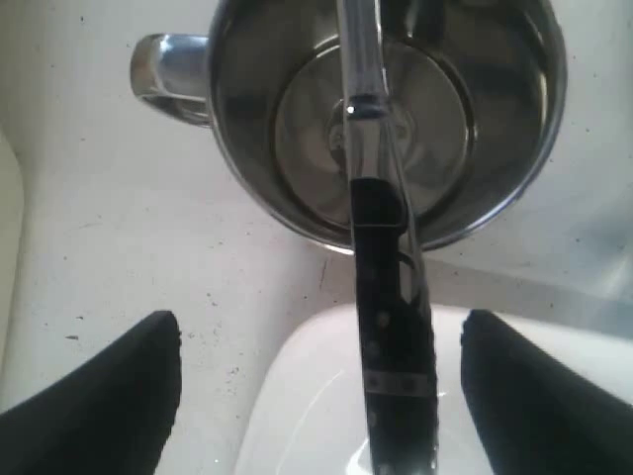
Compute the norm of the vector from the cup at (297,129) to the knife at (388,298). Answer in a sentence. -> That's roughly 10.4 cm.
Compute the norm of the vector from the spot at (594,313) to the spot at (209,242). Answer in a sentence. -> That's roughly 14.8 cm.
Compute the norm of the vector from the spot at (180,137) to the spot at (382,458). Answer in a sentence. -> That's roughly 14.0 cm.
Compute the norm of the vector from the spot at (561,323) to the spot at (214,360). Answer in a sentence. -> That's roughly 13.3 cm.
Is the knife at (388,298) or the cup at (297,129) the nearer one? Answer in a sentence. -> The knife is closer to the camera.
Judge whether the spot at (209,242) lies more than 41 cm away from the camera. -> no
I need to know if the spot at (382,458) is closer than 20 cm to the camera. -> yes
